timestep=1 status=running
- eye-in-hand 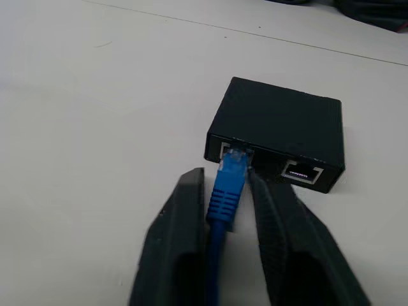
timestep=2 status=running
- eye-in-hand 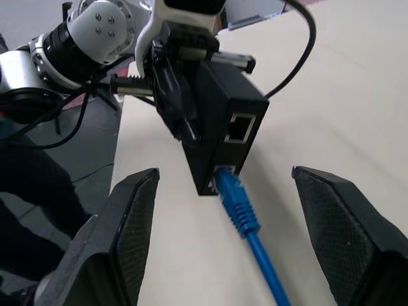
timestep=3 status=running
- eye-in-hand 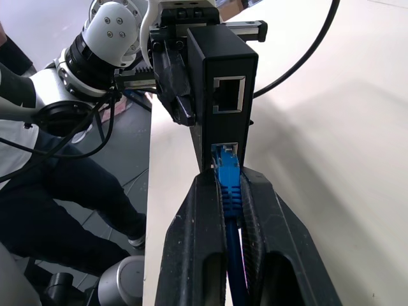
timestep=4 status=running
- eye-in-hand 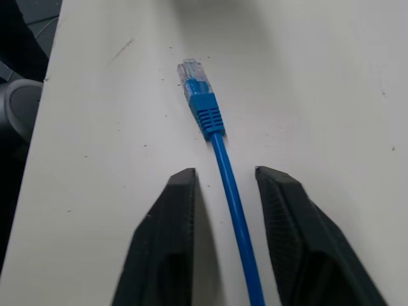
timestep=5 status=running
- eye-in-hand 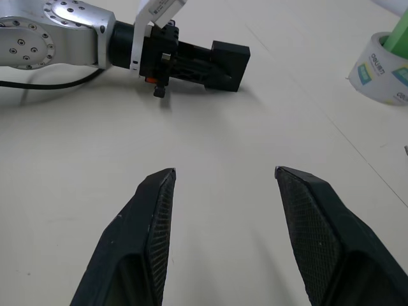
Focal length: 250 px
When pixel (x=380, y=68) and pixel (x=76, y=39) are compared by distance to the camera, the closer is pixel (x=76, y=39).
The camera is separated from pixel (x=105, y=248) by 61mm.
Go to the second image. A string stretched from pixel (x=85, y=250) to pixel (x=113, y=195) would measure 19mm.
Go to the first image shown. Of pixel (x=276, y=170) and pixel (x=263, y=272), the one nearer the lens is pixel (x=263, y=272).
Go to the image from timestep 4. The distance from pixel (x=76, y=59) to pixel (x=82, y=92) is 25mm.
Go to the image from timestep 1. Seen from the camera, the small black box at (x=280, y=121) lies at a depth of 112mm.
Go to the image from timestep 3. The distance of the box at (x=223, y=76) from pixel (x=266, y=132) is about 202mm.
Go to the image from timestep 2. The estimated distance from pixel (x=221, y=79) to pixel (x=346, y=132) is 219mm.
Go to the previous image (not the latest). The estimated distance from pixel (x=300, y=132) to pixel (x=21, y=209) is 128mm.
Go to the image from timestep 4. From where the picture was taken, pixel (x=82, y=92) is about 128mm away.
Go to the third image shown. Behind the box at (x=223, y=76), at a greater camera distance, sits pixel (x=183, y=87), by 22mm.
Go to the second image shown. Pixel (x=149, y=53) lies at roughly 179mm from the camera.
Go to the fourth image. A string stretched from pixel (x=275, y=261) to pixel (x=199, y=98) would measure 70mm.
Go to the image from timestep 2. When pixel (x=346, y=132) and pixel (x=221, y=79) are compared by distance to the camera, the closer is pixel (x=221, y=79).
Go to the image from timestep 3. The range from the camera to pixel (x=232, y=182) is 83mm.
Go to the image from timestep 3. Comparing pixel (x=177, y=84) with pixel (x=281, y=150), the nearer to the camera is pixel (x=177, y=84).
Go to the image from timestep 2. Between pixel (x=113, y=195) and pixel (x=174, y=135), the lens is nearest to pixel (x=113, y=195).
